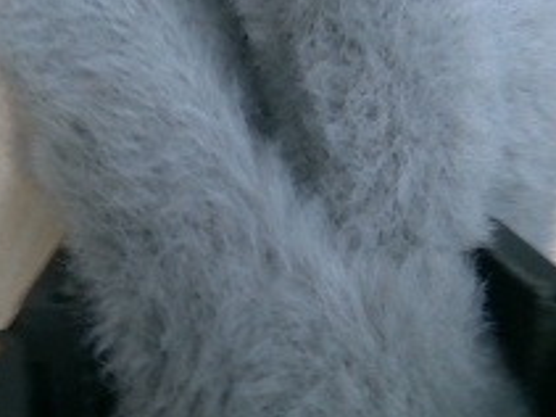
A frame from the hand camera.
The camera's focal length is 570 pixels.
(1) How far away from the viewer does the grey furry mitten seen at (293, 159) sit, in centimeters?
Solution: Roughly 7.8 centimetres.
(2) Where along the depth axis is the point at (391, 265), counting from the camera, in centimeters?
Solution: Roughly 7.8 centimetres.
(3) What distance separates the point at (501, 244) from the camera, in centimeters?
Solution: Roughly 9.0 centimetres.
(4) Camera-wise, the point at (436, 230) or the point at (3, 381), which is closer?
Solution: The point at (3, 381).
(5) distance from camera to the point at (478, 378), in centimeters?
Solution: Roughly 7.8 centimetres.
